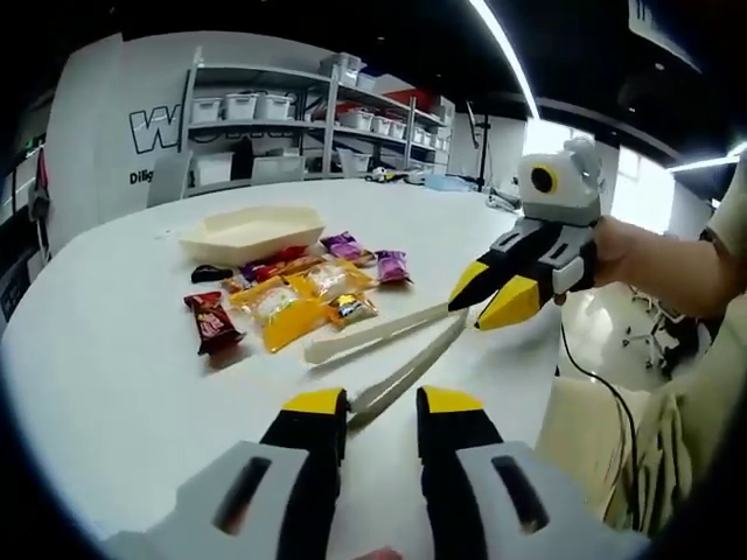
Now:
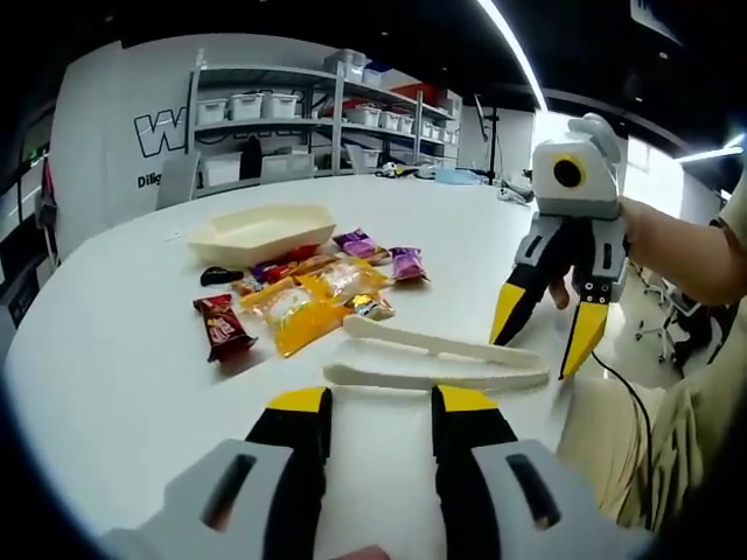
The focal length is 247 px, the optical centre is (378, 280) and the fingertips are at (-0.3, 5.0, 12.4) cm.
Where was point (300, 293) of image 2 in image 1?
[287, 292]
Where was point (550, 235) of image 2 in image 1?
[526, 233]
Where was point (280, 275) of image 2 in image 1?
[269, 275]
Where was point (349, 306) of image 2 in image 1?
[334, 305]
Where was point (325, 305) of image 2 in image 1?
[311, 303]
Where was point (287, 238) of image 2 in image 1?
[277, 239]
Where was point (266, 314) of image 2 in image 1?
[254, 311]
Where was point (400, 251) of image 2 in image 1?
[386, 254]
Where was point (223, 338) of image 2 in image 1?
[213, 333]
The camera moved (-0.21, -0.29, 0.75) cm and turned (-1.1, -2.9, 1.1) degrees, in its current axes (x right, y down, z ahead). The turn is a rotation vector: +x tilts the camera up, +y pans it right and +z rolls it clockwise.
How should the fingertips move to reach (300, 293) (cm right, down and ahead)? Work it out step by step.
Same point in image 1: (287, 292)
Lens distortion: small
With the camera's turn undone = (287, 292) rotated by (1.1, 2.9, -1.1) degrees = (301, 289)
Disparity in y = 289 - 293 = -4 px, too small to triangulate
Depth by eye: about 17.8 cm
Right of the camera: about -5.8 cm
Down from the camera: about 1.0 cm
From the fingertips = (right, down, depth) - fingertips = (-5.8, 1.0, 17.8) - (-0.3, 5.0, 12.4) = (-5.5, -4.0, 5.4) cm
Would closing now pinch that exact spot? no
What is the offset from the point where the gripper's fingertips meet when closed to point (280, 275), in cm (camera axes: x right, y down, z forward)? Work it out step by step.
Same point in image 1: (269, 275)
Lens distortion: small
With the camera's turn undone = (269, 275) rotated by (1.1, 2.9, -1.1) degrees = (283, 272)
Disparity in x = 283 - 280 = 3 px, too small to triangulate
Depth by eye: about 21.2 cm
Right of the camera: about -8.9 cm
Down from the camera: about -0.4 cm
From the fingertips = (right, down, depth) - fingertips = (-8.9, -0.4, 21.2) - (-0.3, 5.0, 12.4) = (-8.6, -5.4, 8.8) cm
Would closing now pinch that exact spot? no
